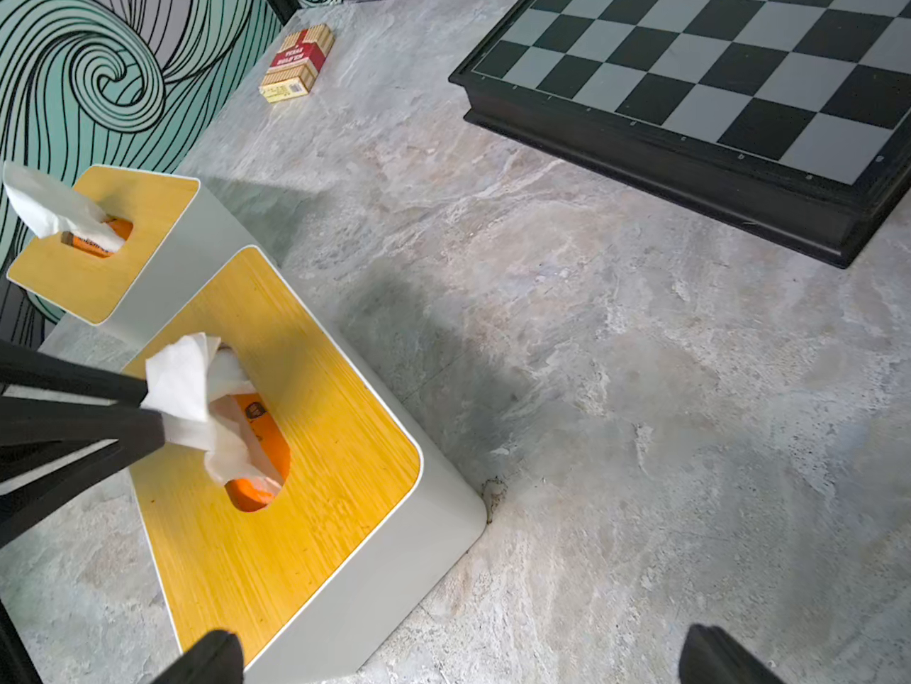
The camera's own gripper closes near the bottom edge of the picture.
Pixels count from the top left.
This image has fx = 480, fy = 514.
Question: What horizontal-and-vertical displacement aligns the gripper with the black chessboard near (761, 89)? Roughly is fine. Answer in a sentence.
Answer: The offset is 170 mm to the right and 105 mm up.

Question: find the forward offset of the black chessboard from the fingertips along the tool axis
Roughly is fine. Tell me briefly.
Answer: Close to 247 mm.

